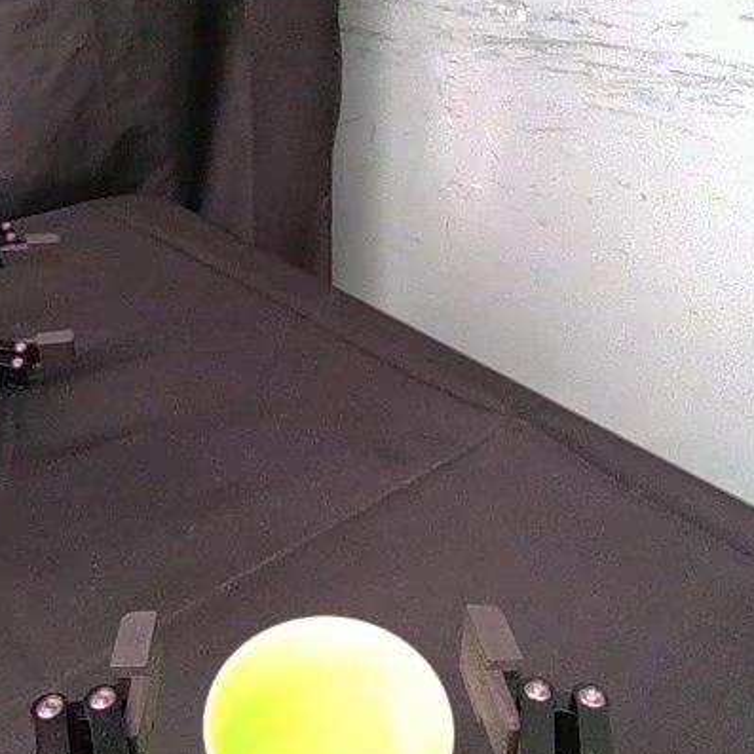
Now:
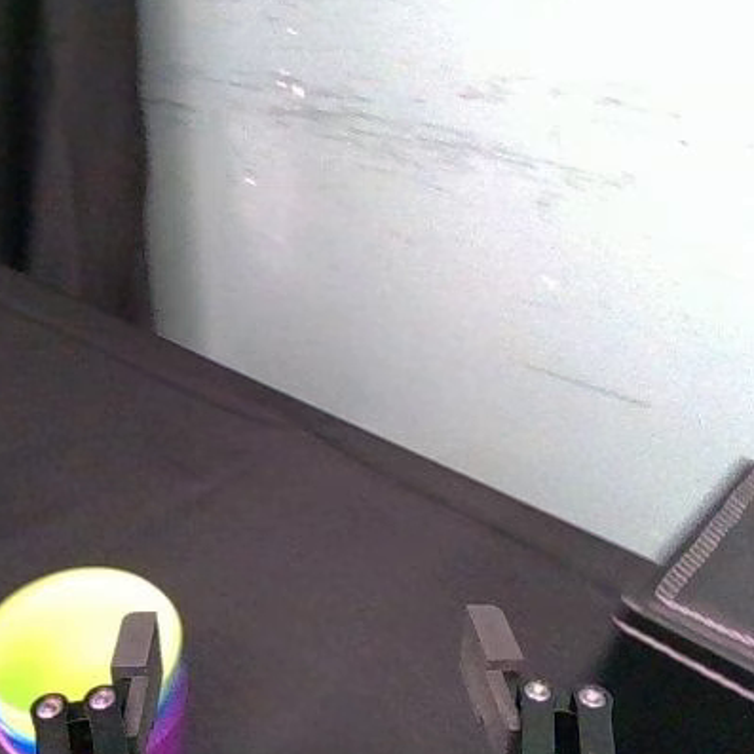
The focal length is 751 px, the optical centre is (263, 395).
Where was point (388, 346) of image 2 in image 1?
[600, 316]
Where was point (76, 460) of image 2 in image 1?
[267, 432]
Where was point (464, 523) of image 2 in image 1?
[740, 556]
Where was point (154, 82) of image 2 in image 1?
[348, 8]
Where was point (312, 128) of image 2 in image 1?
[534, 59]
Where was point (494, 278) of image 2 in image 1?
out of view
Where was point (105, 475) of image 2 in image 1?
[299, 453]
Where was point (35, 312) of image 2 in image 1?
[215, 260]
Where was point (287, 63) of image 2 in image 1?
out of view
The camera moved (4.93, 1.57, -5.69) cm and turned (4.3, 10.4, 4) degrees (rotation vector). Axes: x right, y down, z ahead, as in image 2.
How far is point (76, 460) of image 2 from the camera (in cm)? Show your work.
In image 1: (267, 432)
Lens distortion: small
Corrected for the turn = (267, 432) rotated by (-4.3, -10.4, -4) degrees = (134, 494)
Disparity in x = 134 − 76 = 58 px
Pixels from centre = 134 − 263 = -129 px
Depth = (focal length × move right − pixels from centre × move ahead) / disparity = (751 × 4.93 − (-129) × (-5.69)) / 58 = (3702.43 − 734.01) / 58 = 2968.42 / 58 = 51.2 cm
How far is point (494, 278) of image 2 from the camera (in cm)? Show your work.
In image 1: out of view, so can't triangulate
Depth by eye ≈ 71.4 cm
